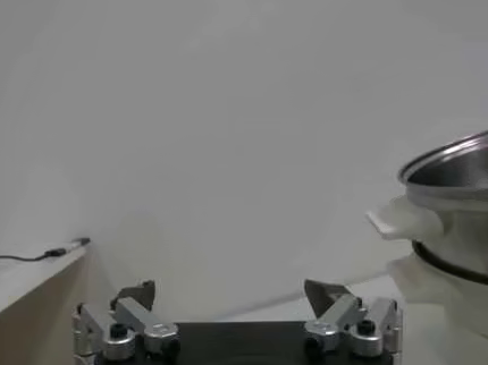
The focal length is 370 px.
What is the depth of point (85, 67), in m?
0.669
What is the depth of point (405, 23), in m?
0.588
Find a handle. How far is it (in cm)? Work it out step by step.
Location: (403, 221)
Edges: (368, 218), (439, 218)
Apparent size = 439 − 368 = 71 px
Physical size ≈ 6.5 cm
Depth = focal length × physical size / apparent size = 370 × 6.5 / 71 = 33.9 cm
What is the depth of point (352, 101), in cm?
61.7
